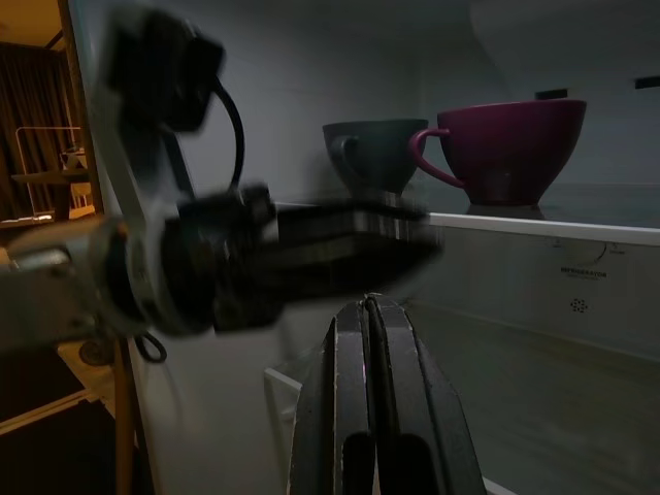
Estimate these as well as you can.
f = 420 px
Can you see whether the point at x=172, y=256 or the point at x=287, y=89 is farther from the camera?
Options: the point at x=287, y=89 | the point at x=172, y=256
the point at x=287, y=89

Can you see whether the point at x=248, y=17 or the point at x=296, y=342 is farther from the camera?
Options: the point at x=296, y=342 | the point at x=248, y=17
the point at x=296, y=342

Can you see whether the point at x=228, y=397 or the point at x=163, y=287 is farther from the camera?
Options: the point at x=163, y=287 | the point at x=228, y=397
the point at x=228, y=397

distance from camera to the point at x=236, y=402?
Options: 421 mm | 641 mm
421 mm

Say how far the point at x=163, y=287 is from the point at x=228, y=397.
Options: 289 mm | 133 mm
289 mm

